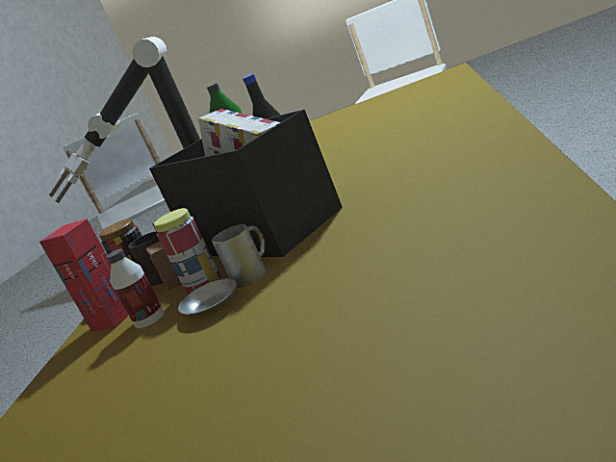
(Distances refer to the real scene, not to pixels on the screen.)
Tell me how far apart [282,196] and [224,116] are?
215mm

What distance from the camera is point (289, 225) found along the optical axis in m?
1.107

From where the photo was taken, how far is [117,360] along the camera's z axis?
3.121ft

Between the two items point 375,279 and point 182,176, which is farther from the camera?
point 182,176

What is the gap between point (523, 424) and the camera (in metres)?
0.530

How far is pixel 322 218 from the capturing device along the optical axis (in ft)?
3.857

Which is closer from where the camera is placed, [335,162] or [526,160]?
[526,160]

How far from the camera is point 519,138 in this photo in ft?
3.940

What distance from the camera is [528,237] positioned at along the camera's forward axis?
82.7cm

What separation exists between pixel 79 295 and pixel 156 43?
802 millimetres

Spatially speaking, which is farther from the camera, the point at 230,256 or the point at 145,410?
the point at 230,256

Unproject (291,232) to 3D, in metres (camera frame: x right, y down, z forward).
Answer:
(-0.033, 0.003, 1.110)

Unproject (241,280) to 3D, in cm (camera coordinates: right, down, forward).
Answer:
(-12.0, 8.9, 103.0)

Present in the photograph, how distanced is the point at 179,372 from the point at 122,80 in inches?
43.22

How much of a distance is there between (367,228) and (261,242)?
198 millimetres

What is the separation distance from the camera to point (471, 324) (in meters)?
0.691

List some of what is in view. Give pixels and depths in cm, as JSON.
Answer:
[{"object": "box", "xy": [85, 273], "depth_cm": 104.0}, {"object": "bowl", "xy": [208, 298], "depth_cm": 103.2}, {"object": "mug", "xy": [241, 254], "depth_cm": 101.3}, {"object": "jar", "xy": [186, 249], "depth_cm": 104.6}]

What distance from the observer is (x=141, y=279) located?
40.26 inches
